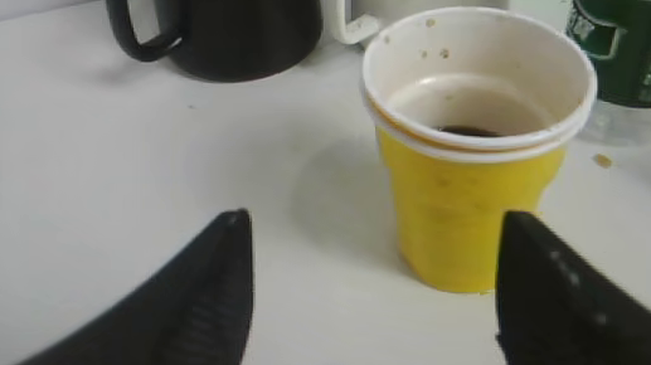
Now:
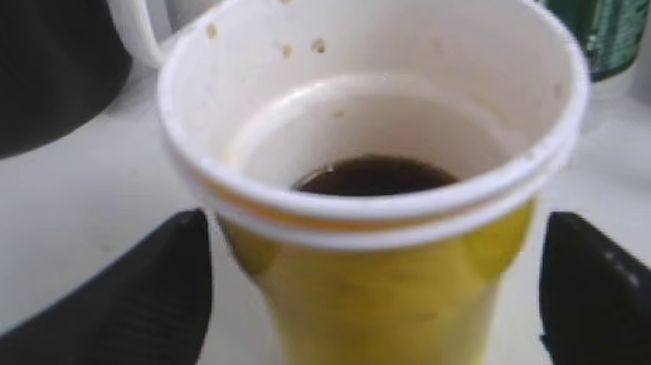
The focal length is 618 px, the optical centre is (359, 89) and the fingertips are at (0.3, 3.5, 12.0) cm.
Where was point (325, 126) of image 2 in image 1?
[440, 104]
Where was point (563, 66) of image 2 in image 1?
[585, 88]
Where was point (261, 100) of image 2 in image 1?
[407, 80]
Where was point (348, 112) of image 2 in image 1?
[455, 97]
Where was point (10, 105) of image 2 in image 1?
[246, 48]
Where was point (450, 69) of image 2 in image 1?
[523, 80]
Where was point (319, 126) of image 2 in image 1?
[436, 103]
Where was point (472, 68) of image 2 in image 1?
[537, 81]
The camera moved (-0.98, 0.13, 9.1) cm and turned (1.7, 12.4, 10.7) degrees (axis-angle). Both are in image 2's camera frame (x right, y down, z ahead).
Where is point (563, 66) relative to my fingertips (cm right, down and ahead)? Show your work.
Same point in image 1: (585, 88)
Lens distortion: small
With the camera's turn undone = (585, 88) rotated by (-1.7, -12.4, -10.7) degrees = (441, 78)
Disparity in x = 441 - 563 = -122 px
Pixels from centre = 441 - 359 = 82 px
Depth = (focal length · move right - pixels from centre · move ahead) / disparity = (618 · (-0.98) - 82 · 9.1) / (-122) = (-605.64 - 746.2) / (-122) = -1351.84 / (-122) = 11.1 cm
Right of the camera = (x - centre x) · depth / focal length = (563 - 359) · 11.1 / 618 = 3.7 cm
Down from the camera = (y - centre y) · depth / focal length = (66 - 89) · 11.1 / 618 = -0.4 cm
Offset = (right, down, depth) - fingertips = (3.7, -0.4, 11.1) - (0.3, 3.5, 12.0) = (3.4, -3.9, -0.9) cm
Between the fingers? no
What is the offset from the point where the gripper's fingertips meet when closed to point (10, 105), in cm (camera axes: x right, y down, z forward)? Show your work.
Same point in image 1: (246, 48)
Lens distortion: small
With the camera's turn undone = (246, 48) rotated by (-1.7, -12.4, -10.7) degrees = (96, 100)
Disparity in x = 96 - 10 = 86 px
Pixels from centre = 96 - 359 = -263 px
Depth = (focal length · move right - pixels from centre · move ahead) / disparity = (618 · (-0.98) - (-263) · 9.1) / 86 = (-605.64 - (-2393.3)) / 86 = 1787.66 / 86 = 20.8 cm
Right of the camera ≈ -11.6 cm
Down from the camera ≈ 0.5 cm
Offset = (right, down, depth) - fingertips = (-11.6, 0.5, 20.8) - (0.3, 3.5, 12.0) = (-11.9, -3.0, 8.8) cm
Between the fingers? no
